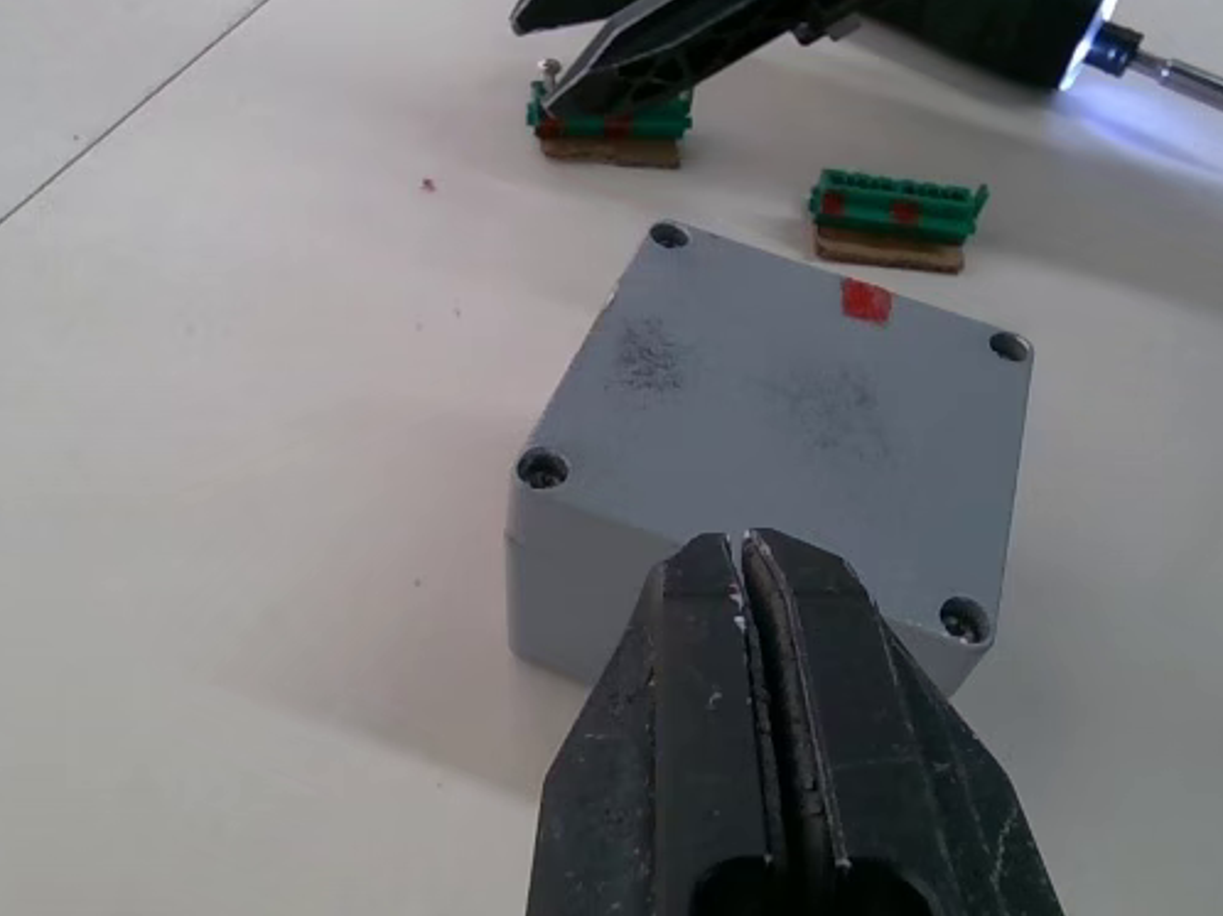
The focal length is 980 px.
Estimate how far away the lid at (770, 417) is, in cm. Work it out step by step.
Physical size ≈ 6.9 cm
Edge pixels: (587, 335), (1011, 525)
Apparent size = √((1011 − 587)² + (525 − 335)²) = 465 px
Depth = focal length × physical size / apparent size = 980 × 6.9 / 465 = 14.5 cm
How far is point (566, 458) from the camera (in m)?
0.135
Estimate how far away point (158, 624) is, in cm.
16.1
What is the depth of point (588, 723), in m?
0.069
